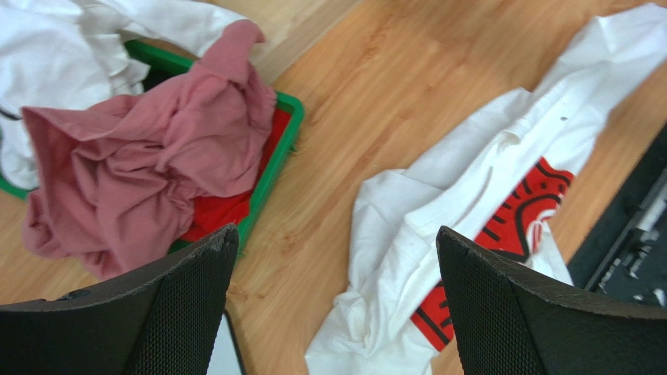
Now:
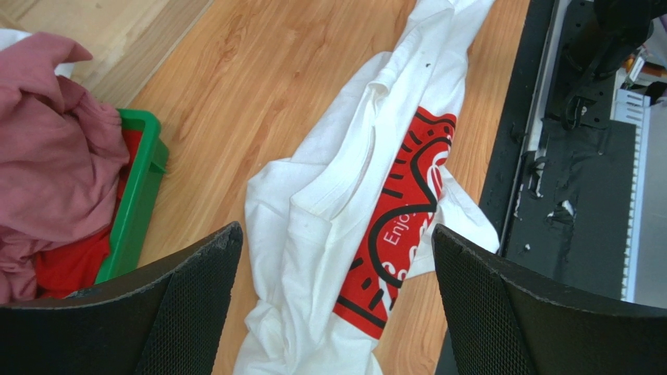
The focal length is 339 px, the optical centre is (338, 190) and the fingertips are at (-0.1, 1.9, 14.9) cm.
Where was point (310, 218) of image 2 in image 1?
[416, 239]
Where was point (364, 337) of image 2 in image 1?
[429, 346]
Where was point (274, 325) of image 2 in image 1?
[360, 313]
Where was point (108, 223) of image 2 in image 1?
[251, 188]
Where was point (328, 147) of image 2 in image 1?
[442, 170]
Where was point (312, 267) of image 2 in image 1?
[405, 279]
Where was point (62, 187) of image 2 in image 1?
[229, 155]
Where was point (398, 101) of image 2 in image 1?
[523, 149]
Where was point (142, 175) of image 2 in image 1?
[283, 155]
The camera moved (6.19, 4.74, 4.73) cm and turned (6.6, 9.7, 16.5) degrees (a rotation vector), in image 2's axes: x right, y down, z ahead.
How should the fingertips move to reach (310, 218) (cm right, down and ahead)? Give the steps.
Same point in image 1: (416, 239)
Lens distortion: small
Corrected for the turn = (416, 239) rotated by (-6.6, -9.7, -16.5) degrees = (375, 261)
Parallax in x = 375 - 310 = 65 px
Pixels from centre = 375 - 338 = 37 px
Depth = (focal length × move right - pixels from centre × move ahead) / parallax = (339 × 6.19 - 37 × 4.73) / 65 = (2098.41 - 175.01) / 65 = 1923.4 / 65 = 29.6 cm
Right of the camera = (x - centre x) × depth / focal length = (310 - 338) × 29.6 / 339 = -2.4 cm
Down from the camera = (y - centre y) × depth / focal length = (218 - 190) × 29.6 / 339 = 2.4 cm
From the fingertips = (right, down, depth) - fingertips = (-2.4, 2.4, 29.6) - (-0.1, 1.9, 14.9) = (-2.3, 0.5, 14.7) cm
Would closing now pinch that exact spot? no
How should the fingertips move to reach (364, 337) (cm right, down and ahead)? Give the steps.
Same point in image 1: (429, 346)
Lens distortion: small
Corrected for the turn = (429, 346) rotated by (-6.6, -9.7, -16.5) degrees = (420, 362)
Parallax in x = 420 - 364 = 56 px
Pixels from centre = 420 - 338 = 82 px
Depth = (focal length × move right - pixels from centre × move ahead) / parallax = (339 × 6.19 - 82 × 4.73) / 56 = (2098.41 - 387.86) / 56 = 1710.55 / 56 = 30.5 cm
Right of the camera = (x - centre x) × depth / focal length = (364 - 338) × 30.5 / 339 = 2.3 cm
Down from the camera = (y - centre y) × depth / focal length = (337 - 190) × 30.5 / 339 = 13.2 cm
From the fingertips = (right, down, depth) - fingertips = (2.3, 13.2, 30.5) - (-0.1, 1.9, 14.9) = (2.4, 11.3, 15.6) cm
Would closing now pinch that exact spot? no
